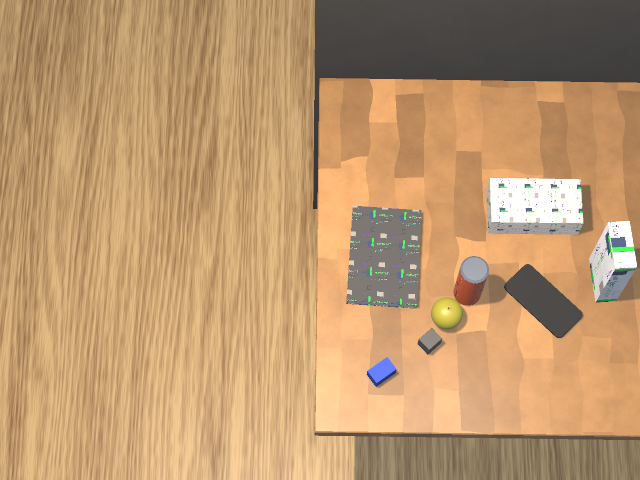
[request] Which one is closer up, the spot at pixel column 428, row 438 or the book seen at column 384, row 257?
[reply] book seen at column 384, row 257
[request] How far does the phone seen at column 543, row 301 sit from the box seen at column 534, row 206? Give it in meters.
[reply] 0.18
[request] How far away does the box seen at column 534, row 206 sit from the point where this was shot? Give it in meters.
[reply] 2.66
[request] Can you measure the spot at pixel column 563, row 11 to the book seen at column 384, row 257? Give it in meters.
[reply] 0.57
[request] Depth to the phone seen at column 543, row 301, please. Give it in meters.
[reply] 2.65
[request] Compute the norm of the vector from the spot at pixel column 428, row 438 to the spot at pixel column 399, row 265. Give it in meters.
[reply] 0.73
[request] What is the Euclidean distance between the spot at pixel column 514, row 203 and the spot at pixel column 386, row 286? Give it in meters.
[reply] 0.29
[request] The spot at pixel column 475, row 296 and the spot at pixel column 379, row 27: distance? Give it in meters.
[reply] 0.54
